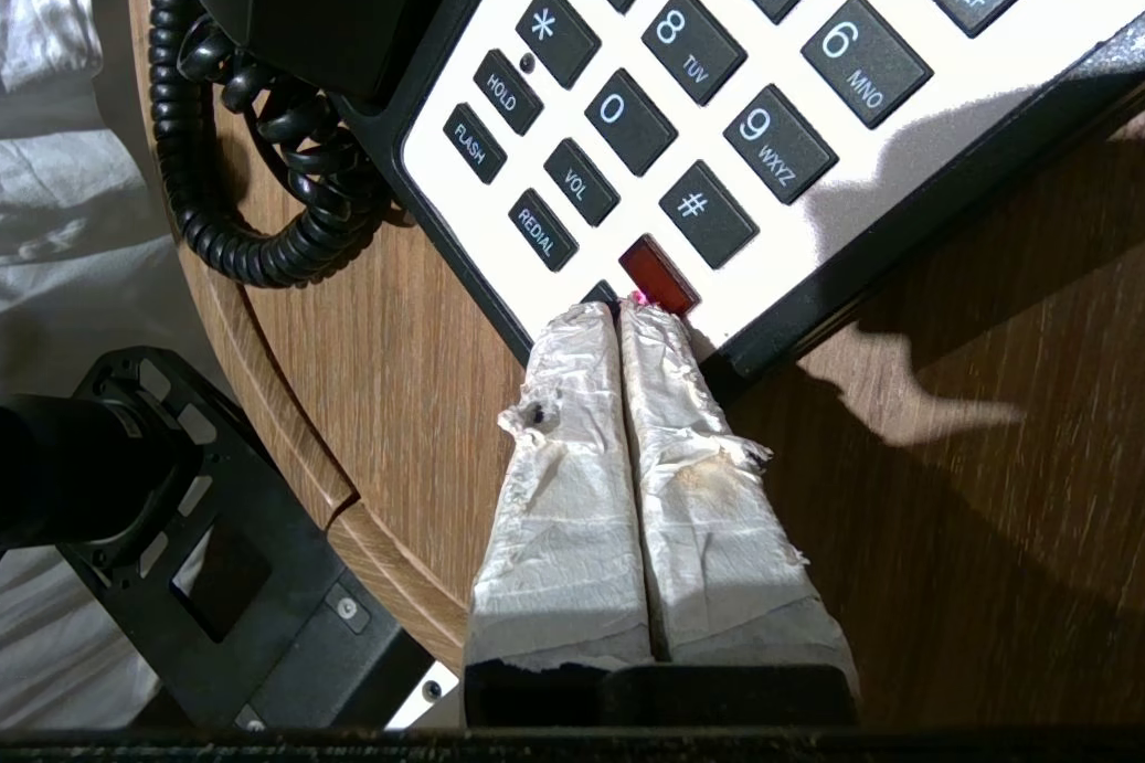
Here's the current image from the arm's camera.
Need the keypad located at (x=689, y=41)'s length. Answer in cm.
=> around 1.5cm
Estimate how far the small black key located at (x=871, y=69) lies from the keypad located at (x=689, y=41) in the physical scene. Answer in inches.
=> around 1.1in
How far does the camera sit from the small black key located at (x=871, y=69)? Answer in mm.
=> around 94mm
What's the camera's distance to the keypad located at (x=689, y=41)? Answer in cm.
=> around 10.7cm
